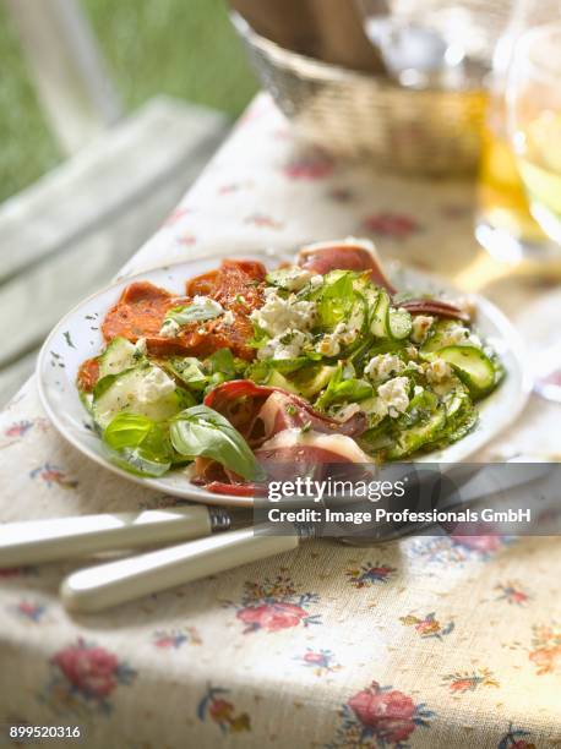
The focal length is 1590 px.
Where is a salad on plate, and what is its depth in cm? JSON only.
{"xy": [283, 371], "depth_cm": 85.4}
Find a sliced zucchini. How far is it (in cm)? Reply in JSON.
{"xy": [136, 395], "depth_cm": 82.5}
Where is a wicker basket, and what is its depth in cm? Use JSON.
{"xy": [371, 111], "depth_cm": 116.9}
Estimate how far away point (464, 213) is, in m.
1.24
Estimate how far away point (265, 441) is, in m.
0.83
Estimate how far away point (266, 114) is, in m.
1.41
